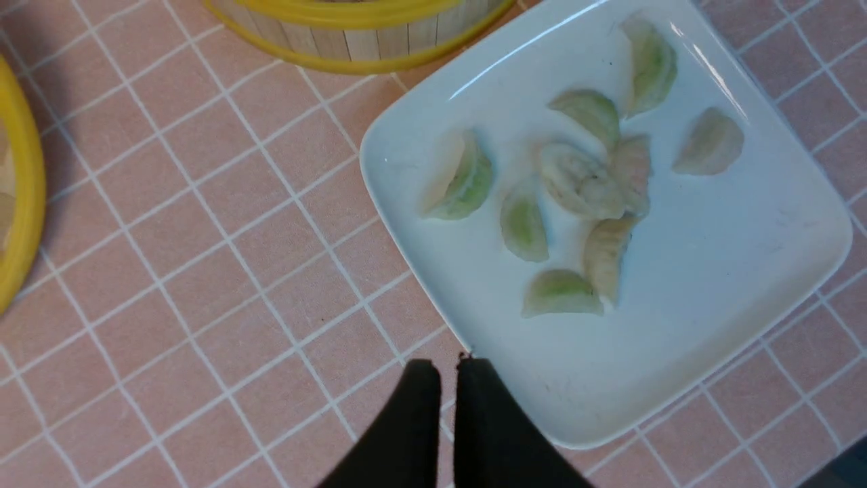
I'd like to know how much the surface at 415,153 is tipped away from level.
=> 18°.
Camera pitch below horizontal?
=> 82°.
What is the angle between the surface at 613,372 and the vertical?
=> 84°.
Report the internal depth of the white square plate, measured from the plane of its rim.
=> 1.6 centimeters.
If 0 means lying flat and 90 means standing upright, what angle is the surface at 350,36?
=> 90°.
